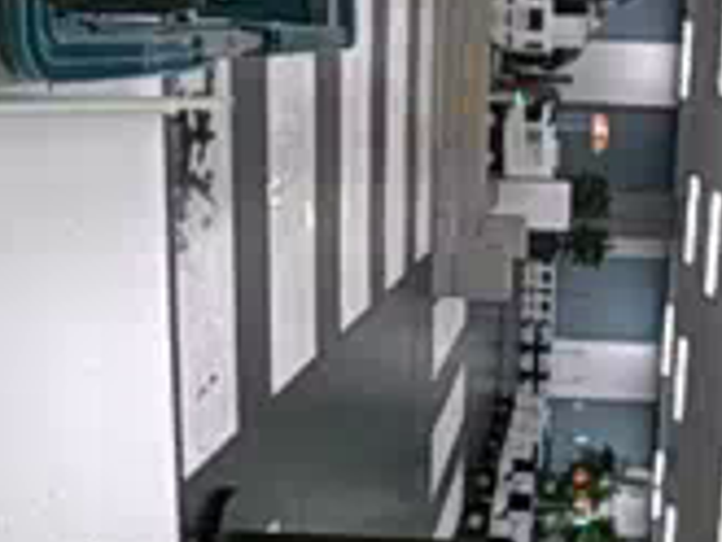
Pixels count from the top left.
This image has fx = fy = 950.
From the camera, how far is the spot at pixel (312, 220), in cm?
379.4 centimetres

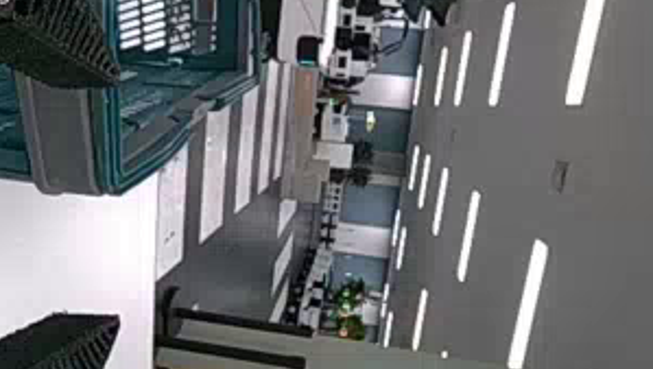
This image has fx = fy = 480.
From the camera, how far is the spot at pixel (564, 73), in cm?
430.5 centimetres

